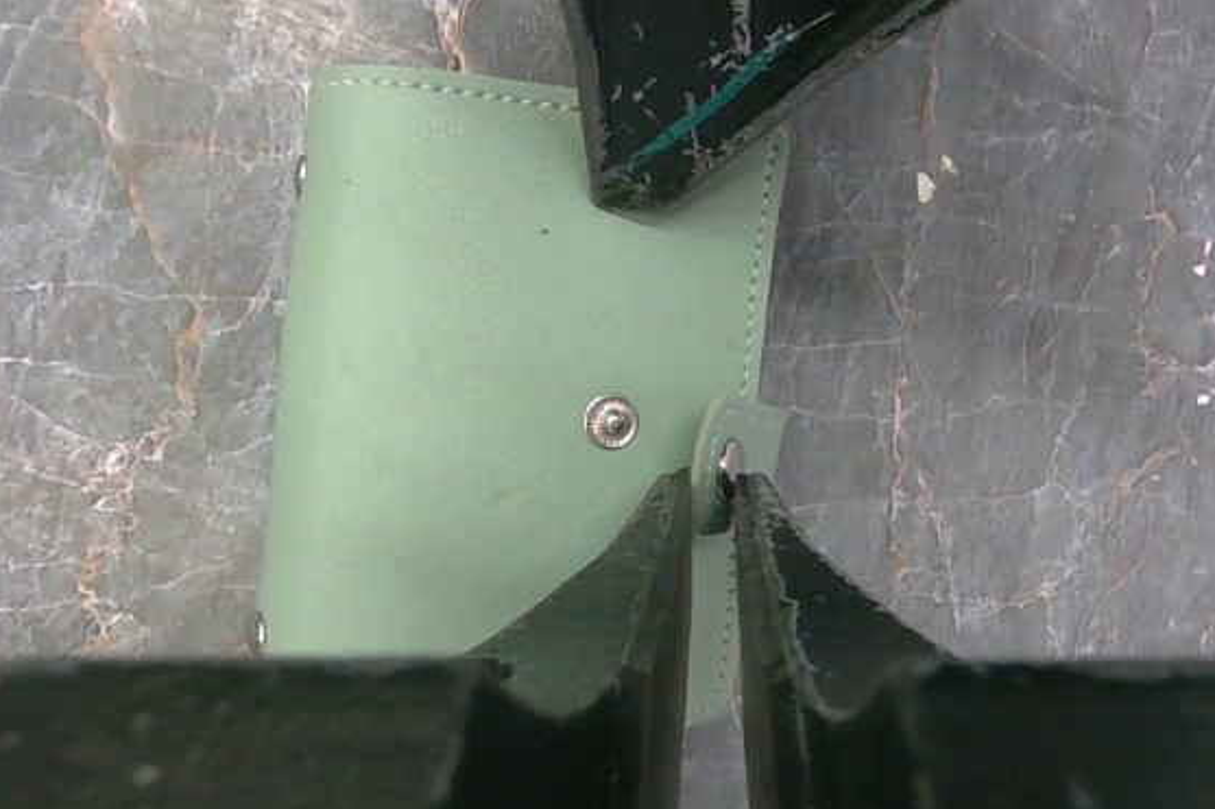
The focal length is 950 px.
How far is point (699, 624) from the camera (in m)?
0.17
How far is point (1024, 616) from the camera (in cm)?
21.2
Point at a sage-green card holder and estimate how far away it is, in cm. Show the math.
Location: (498, 304)
Endpoints: (283, 356), (756, 400)
Span in the image = sqrt((756 - 283)**2 + (400 - 356)**2) = 475 px
Physical span ~ 7.9 cm
Distance = focal length * physical span / span in the image = 950 * 7.9 / 475 = 15.8 cm
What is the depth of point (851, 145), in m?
0.19
